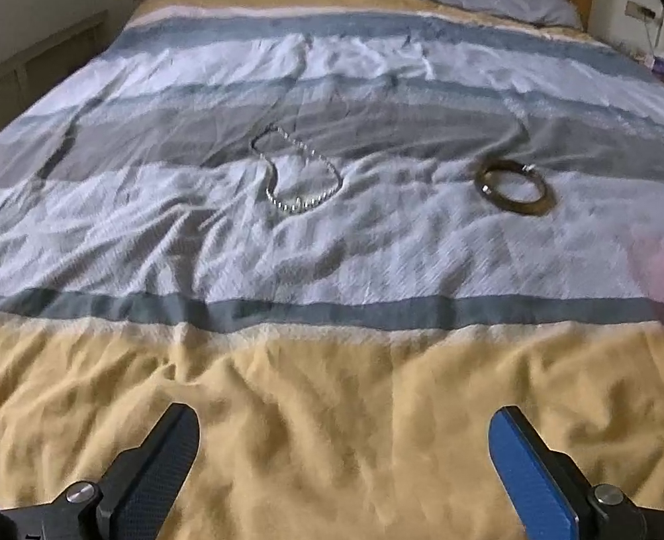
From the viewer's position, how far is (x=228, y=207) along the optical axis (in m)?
0.338

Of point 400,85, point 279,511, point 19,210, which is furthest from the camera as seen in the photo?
point 400,85

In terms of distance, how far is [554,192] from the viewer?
35.4 cm

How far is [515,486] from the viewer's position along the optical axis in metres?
0.087

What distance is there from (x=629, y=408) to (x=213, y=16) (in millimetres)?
1347

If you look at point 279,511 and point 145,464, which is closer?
point 145,464

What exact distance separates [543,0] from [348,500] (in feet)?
5.639

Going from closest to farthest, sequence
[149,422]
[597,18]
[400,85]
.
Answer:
[149,422], [400,85], [597,18]

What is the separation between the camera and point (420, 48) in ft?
2.404

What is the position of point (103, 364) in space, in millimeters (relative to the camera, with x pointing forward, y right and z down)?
(227, -147, 58)

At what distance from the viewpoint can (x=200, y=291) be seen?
27.3 centimetres

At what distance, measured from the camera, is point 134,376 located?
0.729 feet

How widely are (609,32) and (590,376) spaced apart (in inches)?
83.24

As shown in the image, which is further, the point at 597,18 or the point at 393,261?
the point at 597,18

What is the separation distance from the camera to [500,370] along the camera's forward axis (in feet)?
0.714

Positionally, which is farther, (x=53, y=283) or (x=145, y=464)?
(x=53, y=283)

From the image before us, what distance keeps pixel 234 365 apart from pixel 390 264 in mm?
126

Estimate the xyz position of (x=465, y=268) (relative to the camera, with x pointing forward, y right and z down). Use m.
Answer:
(0.278, 0.094, -0.002)

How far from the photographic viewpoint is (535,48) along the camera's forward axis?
835mm

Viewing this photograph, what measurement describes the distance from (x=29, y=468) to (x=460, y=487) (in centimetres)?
24.6

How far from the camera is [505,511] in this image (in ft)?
0.476

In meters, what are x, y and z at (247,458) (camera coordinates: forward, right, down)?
(0.184, -0.043, 0.093)

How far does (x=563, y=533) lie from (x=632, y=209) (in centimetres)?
40.3
